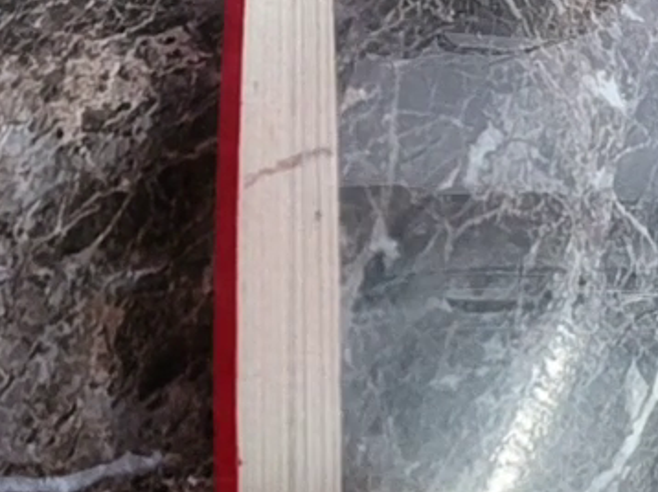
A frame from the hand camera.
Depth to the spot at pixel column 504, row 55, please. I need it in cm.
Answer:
It's about 13.7 cm away.
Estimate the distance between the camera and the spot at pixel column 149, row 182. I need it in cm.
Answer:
The spot at pixel column 149, row 182 sits about 10.6 cm away.
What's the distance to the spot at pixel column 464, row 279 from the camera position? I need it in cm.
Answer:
Roughly 12.4 cm.
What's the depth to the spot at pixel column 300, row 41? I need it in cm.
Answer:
Looks like 10.9 cm.
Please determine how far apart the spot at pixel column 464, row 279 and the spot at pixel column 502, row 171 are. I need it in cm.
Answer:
Close to 2.6 cm.
